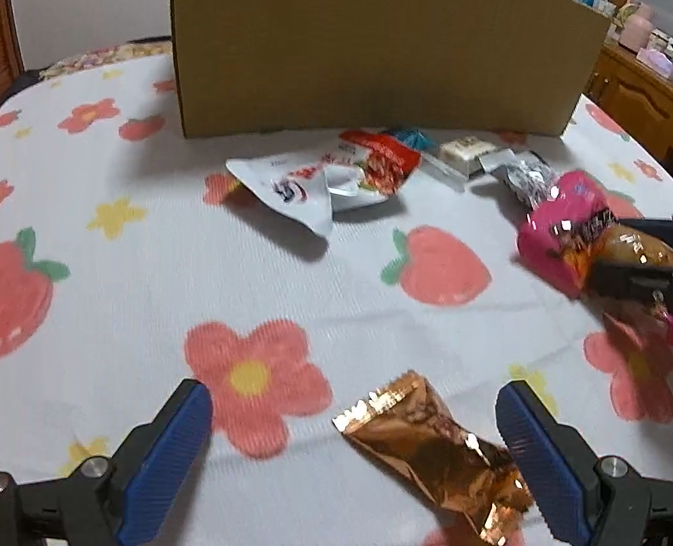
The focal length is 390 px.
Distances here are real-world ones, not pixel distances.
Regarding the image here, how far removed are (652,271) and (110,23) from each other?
7.370 ft

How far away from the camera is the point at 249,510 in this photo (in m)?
0.102

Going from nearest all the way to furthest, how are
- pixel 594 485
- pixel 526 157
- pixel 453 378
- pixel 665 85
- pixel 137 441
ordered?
pixel 594 485
pixel 137 441
pixel 453 378
pixel 526 157
pixel 665 85

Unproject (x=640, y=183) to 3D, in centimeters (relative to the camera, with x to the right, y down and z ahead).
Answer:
(27.3, -8.2, 26.9)

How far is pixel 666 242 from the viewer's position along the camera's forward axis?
0.174 m

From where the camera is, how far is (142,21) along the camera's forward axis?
1518 millimetres

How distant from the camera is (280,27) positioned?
0.182 metres

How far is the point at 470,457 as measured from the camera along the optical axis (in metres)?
0.112

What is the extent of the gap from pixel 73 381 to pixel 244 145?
0.164m

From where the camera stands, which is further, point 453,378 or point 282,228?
point 282,228

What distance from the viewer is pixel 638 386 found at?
14.0 cm

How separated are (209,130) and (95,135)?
0.302 feet

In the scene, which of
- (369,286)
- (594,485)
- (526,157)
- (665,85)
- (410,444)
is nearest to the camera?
(594,485)

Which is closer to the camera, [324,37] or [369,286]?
[369,286]

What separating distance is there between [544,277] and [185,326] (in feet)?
0.551

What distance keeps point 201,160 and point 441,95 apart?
6.39 inches

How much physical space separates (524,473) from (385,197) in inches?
5.48

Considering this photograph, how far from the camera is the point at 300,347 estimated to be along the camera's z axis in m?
0.143

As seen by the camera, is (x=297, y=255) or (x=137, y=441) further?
(x=297, y=255)

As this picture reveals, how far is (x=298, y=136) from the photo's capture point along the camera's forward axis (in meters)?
0.237

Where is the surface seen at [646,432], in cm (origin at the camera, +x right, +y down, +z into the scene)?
(13.8, 7.2, 12.4)

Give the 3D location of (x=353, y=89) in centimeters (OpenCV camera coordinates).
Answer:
(0.9, -11.4, 22.5)

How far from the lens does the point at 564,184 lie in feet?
0.617
